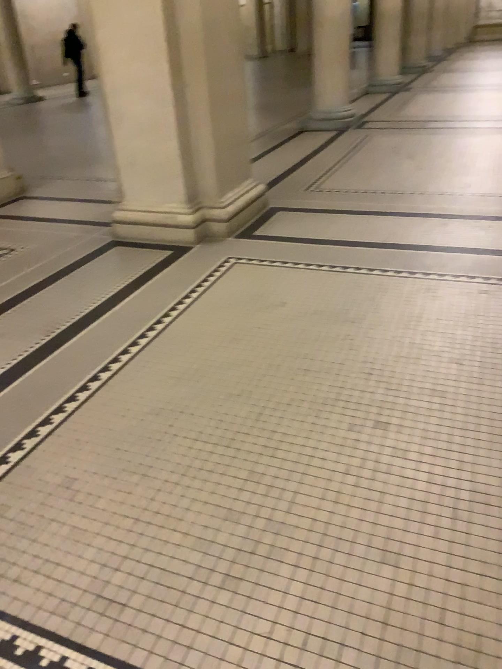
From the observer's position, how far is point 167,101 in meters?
3.78

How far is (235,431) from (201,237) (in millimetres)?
2217

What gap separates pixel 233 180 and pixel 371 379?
7.54 feet

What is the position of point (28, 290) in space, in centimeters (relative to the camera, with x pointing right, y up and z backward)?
(-138, 23, -347)

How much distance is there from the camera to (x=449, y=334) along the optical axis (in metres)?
2.62

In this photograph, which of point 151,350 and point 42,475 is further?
point 151,350

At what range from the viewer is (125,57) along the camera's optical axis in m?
3.68

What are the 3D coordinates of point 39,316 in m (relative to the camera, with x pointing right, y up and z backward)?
(-1.18, 0.06, -3.13)

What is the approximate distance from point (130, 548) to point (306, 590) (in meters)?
0.53

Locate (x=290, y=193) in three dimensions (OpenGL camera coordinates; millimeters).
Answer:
(346, 1148, -4781)

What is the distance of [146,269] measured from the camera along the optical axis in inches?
143

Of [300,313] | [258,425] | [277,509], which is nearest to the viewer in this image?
[277,509]

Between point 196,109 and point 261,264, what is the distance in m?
1.17

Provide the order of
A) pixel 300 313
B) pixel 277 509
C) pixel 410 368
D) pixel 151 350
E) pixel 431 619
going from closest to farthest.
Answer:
pixel 431 619 → pixel 277 509 → pixel 410 368 → pixel 151 350 → pixel 300 313

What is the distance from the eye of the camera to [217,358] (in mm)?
2582

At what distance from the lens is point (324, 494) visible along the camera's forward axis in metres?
1.79

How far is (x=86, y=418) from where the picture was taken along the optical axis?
7.32 feet

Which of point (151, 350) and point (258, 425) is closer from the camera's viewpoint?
point (258, 425)

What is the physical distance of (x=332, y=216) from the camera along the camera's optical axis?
4.24m

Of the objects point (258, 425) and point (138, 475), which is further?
point (258, 425)

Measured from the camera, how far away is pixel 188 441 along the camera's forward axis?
2.06 metres

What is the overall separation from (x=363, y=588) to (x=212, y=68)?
3.40 metres

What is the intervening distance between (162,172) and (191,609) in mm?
3177
